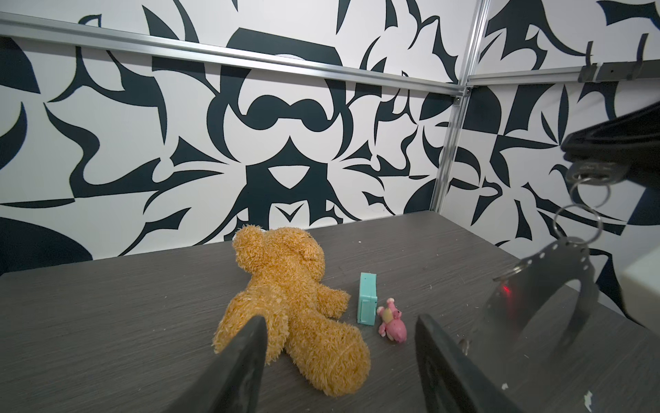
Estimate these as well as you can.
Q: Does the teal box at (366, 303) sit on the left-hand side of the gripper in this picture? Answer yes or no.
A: No.
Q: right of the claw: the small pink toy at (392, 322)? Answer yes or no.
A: Yes.
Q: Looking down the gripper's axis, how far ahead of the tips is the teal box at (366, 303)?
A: 20.8 centimetres.
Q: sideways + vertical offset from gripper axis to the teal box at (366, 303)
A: Right 5.1 centimetres, down 23.3 centimetres.
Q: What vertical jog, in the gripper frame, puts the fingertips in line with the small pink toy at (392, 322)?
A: Down 24.9 centimetres.
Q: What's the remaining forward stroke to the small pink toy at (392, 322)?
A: 18.6 centimetres.
